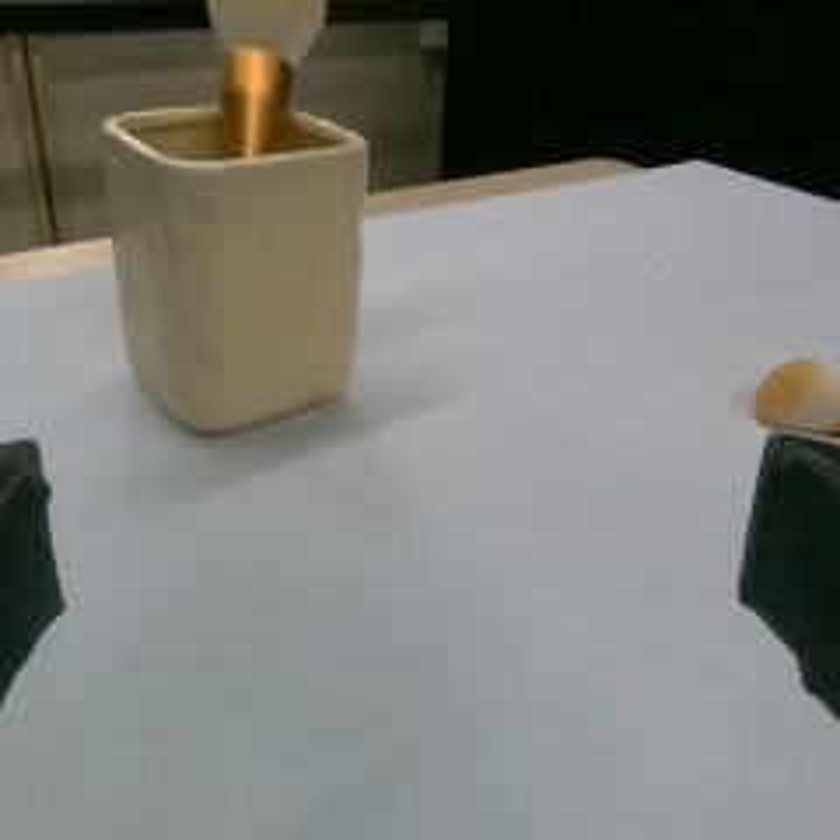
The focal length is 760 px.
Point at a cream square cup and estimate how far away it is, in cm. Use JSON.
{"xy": [236, 232], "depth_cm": 25.4}
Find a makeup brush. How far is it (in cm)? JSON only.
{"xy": [810, 400], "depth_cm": 31.2}
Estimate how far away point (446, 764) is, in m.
0.191
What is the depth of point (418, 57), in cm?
182.0
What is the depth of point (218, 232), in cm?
25.1
